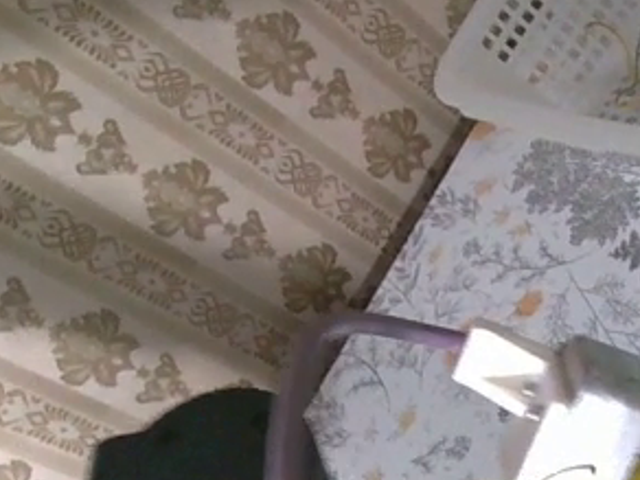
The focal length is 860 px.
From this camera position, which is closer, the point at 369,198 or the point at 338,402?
the point at 338,402

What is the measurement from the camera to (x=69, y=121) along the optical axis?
2.209 feet

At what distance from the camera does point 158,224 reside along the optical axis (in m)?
0.712

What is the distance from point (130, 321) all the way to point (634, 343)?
416 millimetres

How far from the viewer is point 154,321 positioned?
72.3 cm

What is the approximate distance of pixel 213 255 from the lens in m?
0.734

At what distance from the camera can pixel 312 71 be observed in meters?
0.741

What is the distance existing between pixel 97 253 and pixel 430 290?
0.264 metres

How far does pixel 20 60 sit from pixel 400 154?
0.320m

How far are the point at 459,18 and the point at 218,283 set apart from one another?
12.63 inches

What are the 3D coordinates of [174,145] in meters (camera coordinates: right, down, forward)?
(-0.114, -0.073, 0.706)

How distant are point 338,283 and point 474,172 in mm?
174

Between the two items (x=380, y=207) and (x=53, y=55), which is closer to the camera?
(x=53, y=55)

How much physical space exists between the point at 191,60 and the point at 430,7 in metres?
0.219

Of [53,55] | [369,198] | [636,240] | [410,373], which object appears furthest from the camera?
[369,198]

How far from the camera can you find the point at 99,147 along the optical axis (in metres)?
0.685

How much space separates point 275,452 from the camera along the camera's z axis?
0.219 m

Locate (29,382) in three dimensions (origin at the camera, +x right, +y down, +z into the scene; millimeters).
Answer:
(-228, 114, 692)

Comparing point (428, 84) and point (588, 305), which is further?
point (428, 84)

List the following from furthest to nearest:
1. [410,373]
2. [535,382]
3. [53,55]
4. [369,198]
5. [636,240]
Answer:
1. [369,198]
2. [53,55]
3. [410,373]
4. [636,240]
5. [535,382]

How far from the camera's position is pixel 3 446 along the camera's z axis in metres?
0.691

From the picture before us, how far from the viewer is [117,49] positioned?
67.8 centimetres

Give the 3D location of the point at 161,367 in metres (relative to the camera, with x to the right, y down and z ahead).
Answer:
(-0.133, 0.108, 0.732)
